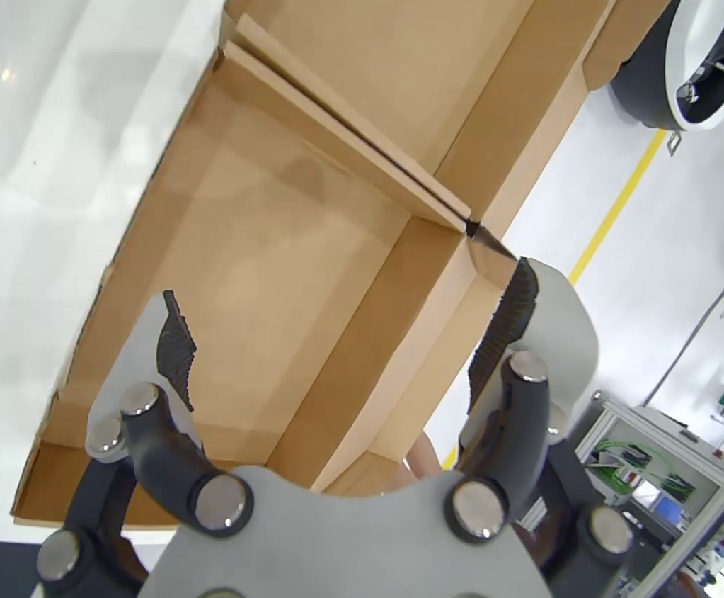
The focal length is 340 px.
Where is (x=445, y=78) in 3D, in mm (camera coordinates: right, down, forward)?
(70, -191, 279)

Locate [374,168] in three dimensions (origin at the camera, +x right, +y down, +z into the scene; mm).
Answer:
(6, -89, 226)

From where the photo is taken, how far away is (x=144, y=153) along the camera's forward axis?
8.20 inches

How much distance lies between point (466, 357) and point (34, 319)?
470 millimetres

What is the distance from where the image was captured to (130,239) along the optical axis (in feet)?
0.73

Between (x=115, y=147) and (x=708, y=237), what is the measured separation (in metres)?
3.42

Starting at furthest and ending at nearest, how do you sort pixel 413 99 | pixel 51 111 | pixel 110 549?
pixel 413 99, pixel 51 111, pixel 110 549

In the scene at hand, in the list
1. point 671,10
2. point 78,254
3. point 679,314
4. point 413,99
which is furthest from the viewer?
point 679,314

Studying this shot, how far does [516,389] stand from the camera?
0.08 metres

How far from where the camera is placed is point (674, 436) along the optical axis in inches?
85.28

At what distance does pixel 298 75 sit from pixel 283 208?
0.11 metres

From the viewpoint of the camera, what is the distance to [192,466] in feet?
0.23

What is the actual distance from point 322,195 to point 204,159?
0.09 m

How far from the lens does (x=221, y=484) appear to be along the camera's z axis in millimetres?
60

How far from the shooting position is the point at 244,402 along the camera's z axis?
0.33m

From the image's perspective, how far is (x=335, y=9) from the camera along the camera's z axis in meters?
0.22

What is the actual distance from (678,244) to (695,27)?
1.62 metres

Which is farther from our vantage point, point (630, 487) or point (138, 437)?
point (630, 487)

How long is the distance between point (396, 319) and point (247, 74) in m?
0.21

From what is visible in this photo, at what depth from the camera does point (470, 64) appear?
0.28 meters

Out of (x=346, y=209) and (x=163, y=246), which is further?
(x=346, y=209)

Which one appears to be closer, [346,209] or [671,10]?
[346,209]

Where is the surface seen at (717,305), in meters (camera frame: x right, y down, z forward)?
(3.246, 0.079, 2.981)
